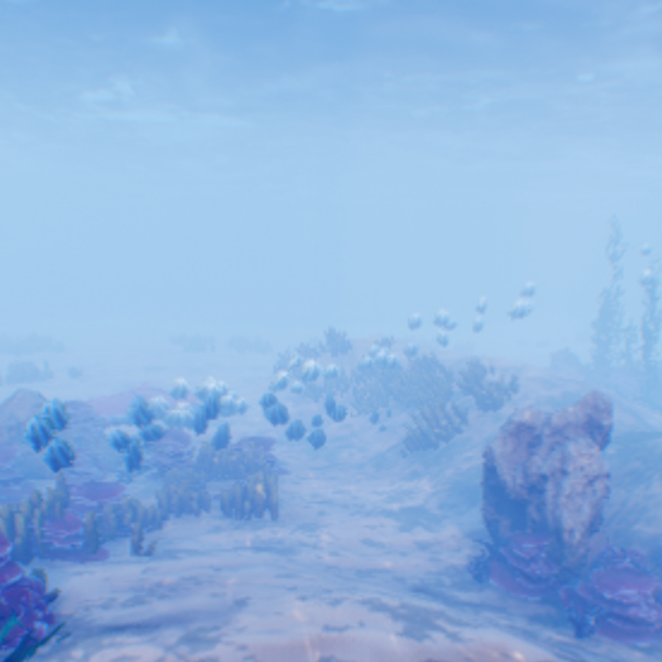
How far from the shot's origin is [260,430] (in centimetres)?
2288

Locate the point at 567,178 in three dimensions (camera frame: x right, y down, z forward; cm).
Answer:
(2018, -1221, 6854)

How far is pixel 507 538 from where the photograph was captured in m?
11.9

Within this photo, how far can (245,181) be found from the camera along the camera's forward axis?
77.8m

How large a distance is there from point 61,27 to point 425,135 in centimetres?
2498

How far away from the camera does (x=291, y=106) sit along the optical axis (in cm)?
4203

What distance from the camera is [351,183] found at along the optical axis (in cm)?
7718

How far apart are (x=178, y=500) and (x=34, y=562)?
4152 mm

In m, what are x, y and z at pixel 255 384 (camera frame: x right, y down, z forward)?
(-2.89, 2.30, 29.67)

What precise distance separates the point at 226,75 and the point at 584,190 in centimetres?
5084

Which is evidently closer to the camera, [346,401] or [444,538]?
[444,538]

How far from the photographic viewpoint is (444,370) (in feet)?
72.4

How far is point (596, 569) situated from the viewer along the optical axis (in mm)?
10488

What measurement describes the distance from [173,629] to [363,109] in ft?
125

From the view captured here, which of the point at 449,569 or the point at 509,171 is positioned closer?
the point at 449,569

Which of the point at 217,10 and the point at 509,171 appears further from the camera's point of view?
the point at 509,171

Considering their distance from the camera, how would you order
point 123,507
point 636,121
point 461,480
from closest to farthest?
point 123,507 → point 461,480 → point 636,121

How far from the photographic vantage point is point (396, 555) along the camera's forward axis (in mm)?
12644

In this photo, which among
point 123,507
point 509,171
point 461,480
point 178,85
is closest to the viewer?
point 123,507

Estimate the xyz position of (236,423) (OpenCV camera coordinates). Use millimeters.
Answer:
(-2948, 3046, 23886)

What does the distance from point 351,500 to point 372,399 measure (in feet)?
25.8

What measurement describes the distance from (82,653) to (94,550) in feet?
16.7

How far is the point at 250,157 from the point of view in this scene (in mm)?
61036
